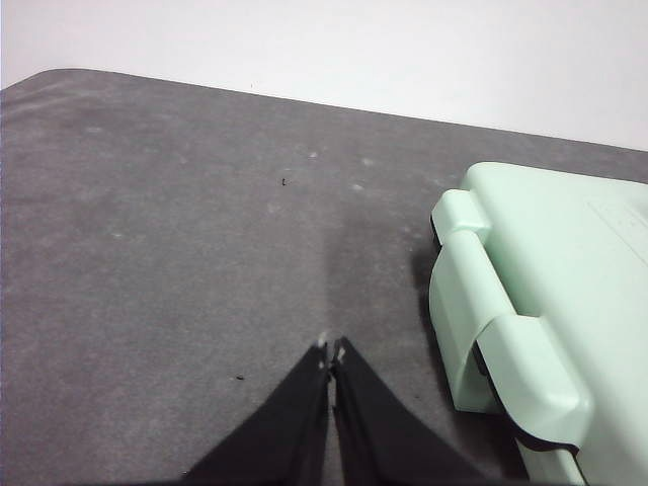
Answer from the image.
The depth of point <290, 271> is 335 millimeters.
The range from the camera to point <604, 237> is 260 millimeters.
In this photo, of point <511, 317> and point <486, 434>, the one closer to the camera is point <511, 317>.
